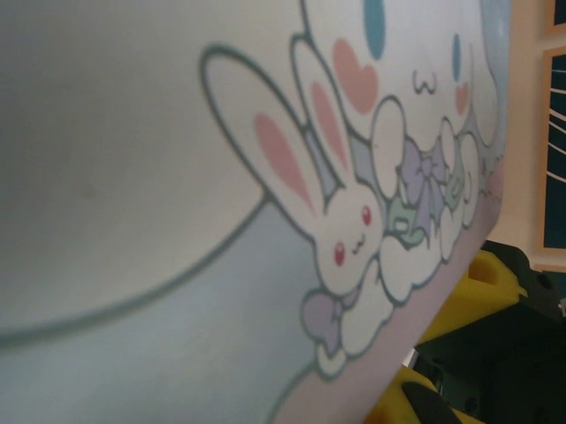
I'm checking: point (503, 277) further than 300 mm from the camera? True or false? False.
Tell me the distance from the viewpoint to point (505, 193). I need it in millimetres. 601 mm.
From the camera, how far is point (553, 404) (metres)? 0.109 m.
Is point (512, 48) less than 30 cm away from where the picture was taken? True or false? False.
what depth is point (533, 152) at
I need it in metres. 0.561 m.
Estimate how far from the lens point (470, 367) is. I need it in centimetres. 14.6 cm.
